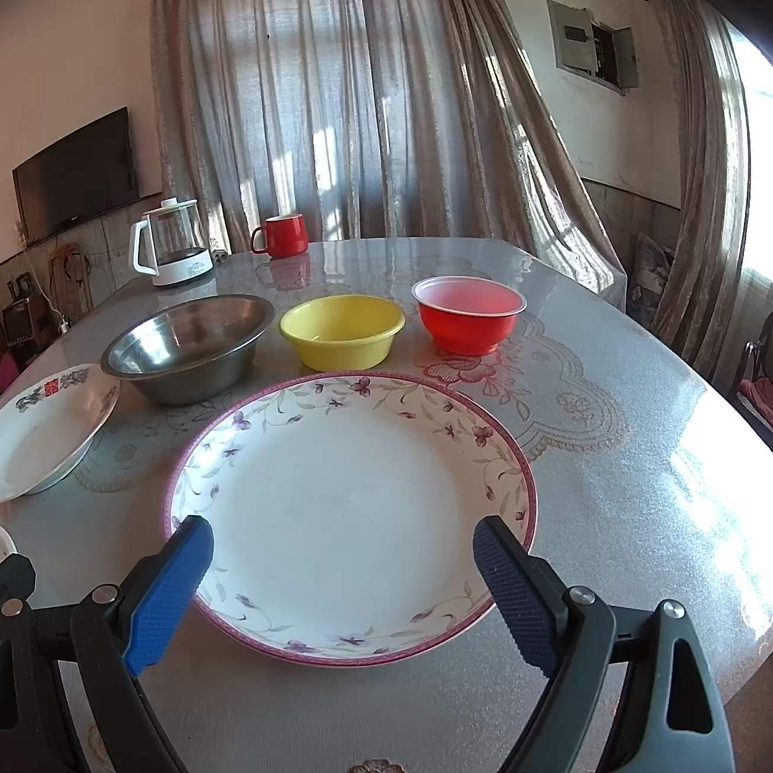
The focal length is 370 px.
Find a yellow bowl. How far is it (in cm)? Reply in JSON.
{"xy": [342, 330], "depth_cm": 37.3}
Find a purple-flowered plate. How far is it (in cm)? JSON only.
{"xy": [351, 511], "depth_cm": 20.7}
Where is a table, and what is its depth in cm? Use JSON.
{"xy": [618, 475], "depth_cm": 20.5}
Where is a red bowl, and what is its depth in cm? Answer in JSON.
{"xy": [466, 321], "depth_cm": 30.5}
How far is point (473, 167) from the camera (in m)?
1.352
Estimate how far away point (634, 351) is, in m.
0.340
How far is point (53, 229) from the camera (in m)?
1.541
